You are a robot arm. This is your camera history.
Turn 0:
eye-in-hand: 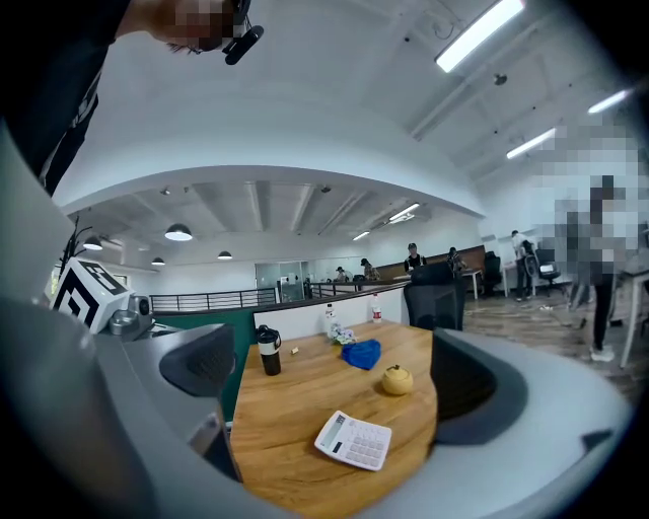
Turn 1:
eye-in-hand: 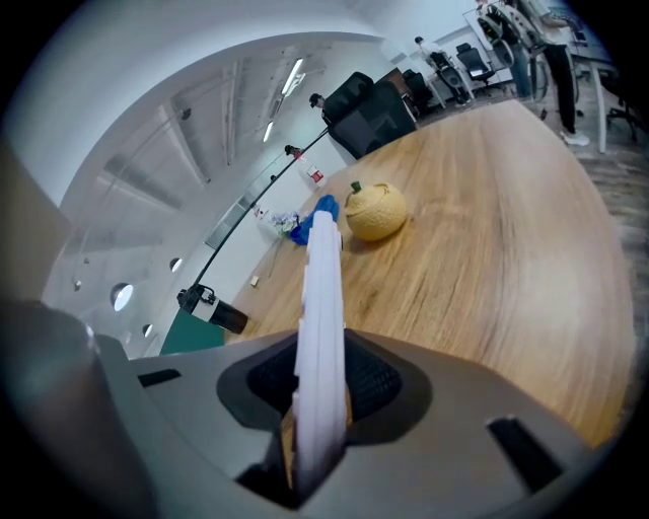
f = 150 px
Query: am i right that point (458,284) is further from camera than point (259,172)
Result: No.
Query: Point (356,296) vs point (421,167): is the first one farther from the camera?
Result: No.
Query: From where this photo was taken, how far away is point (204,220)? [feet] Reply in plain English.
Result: Point (204,220) sits about 14.3 ft away.
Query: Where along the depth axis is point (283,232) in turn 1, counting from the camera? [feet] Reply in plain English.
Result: 1.9 ft.
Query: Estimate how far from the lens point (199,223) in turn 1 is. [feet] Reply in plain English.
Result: Point (199,223) in turn 1 sits about 14.1 ft away.
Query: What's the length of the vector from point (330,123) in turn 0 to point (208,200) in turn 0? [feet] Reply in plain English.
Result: roughly 12.6 ft
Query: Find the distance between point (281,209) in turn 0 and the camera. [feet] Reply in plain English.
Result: Roughly 15.7 ft.
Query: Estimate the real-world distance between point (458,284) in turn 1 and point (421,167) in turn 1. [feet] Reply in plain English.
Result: I'd say 0.9 ft.
